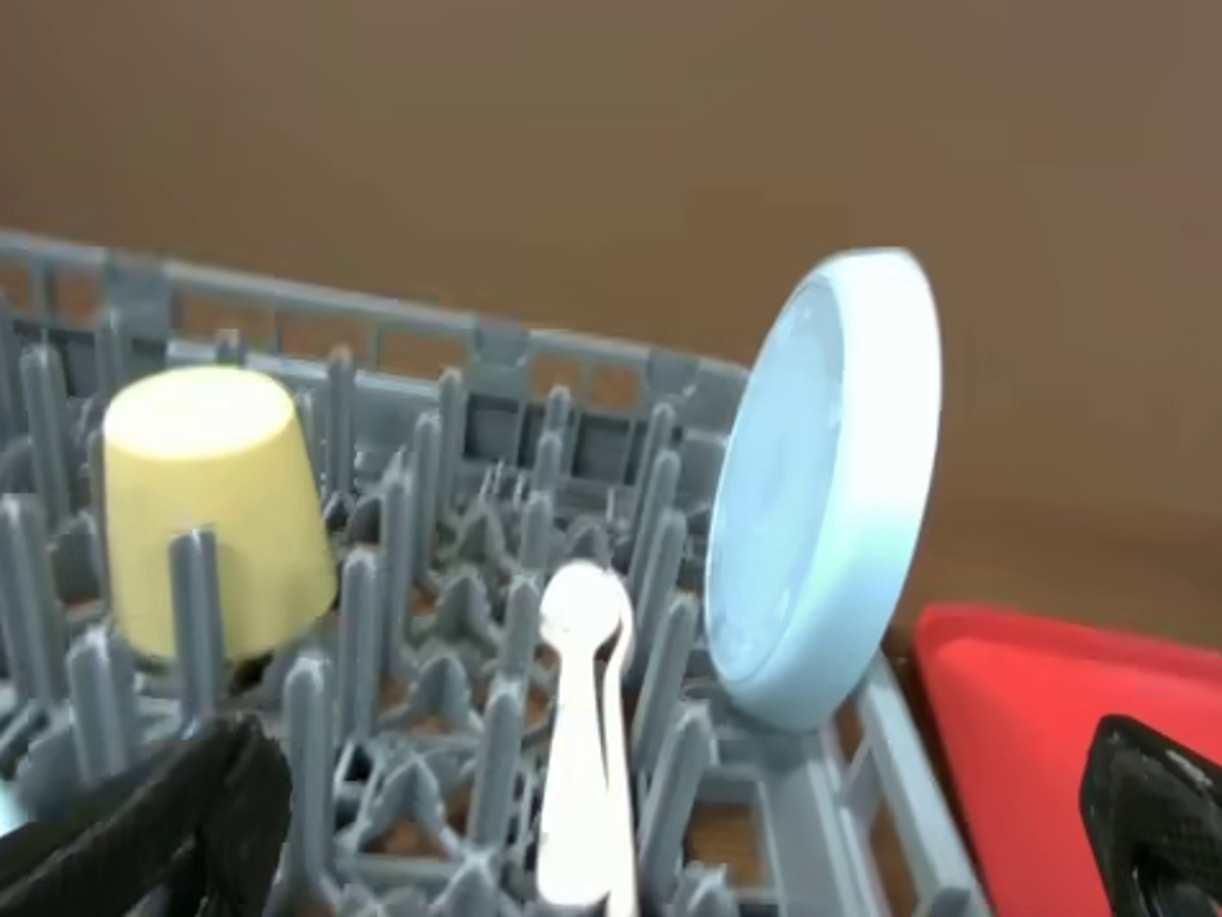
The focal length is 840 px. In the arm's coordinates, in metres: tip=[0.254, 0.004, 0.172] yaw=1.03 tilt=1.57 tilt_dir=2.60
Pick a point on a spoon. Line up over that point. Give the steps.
Spoon: pixel (584, 733)
Where the gripper would land: below the picture
Gap right in the picture: about -0.005 m
Gap up in the picture: about 0.151 m
Picture right, in the arm's axes = (cos(yaw), sin(yaw)) = (cos(1.03), sin(1.03)) = (0.515, 0.857)
Picture up, in the arm's axes = (-sin(yaw), cos(yaw)) = (-0.857, 0.515)
Move = gap right * picture right + gap up * picture up = -0.005 * (0.515, 0.857) + 0.151 * (-0.857, 0.515) = (-0.132, 0.073) m
Goal = tip + move = (0.254, 0.004) + (-0.132, 0.073) = (0.122, 0.077) m
Distance to move = sqrt((-0.132)^2 + 0.073^2) = 0.151 m
Lined up before the move (within 0.02 m)? 0.151 >= 0.02, so no
